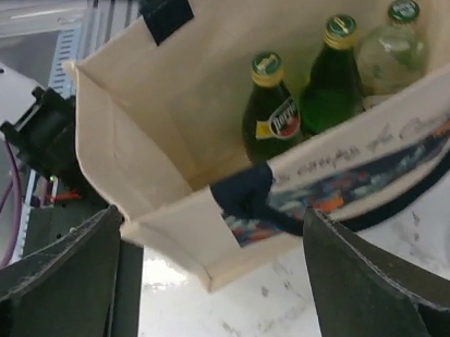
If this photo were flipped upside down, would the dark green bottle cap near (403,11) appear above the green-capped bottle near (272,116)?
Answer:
no
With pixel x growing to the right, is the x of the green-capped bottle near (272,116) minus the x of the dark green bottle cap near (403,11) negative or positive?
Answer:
negative
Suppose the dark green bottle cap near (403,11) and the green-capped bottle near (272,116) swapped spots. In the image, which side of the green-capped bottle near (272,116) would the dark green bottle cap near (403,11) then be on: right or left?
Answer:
left
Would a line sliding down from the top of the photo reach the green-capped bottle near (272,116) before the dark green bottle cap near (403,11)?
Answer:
no
